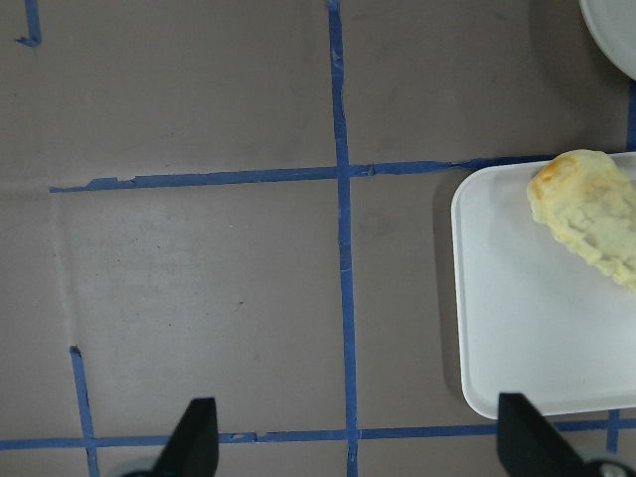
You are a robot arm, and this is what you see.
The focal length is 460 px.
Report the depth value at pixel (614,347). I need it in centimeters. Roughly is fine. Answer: around 40 centimeters
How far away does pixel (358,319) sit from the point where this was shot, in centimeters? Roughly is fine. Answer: around 40 centimeters
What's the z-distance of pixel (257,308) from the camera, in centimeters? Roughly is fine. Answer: around 41 centimeters
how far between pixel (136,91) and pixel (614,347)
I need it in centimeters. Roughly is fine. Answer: around 46 centimeters
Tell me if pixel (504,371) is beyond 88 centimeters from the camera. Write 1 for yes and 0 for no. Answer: 0
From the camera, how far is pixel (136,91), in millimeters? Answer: around 377 millimeters
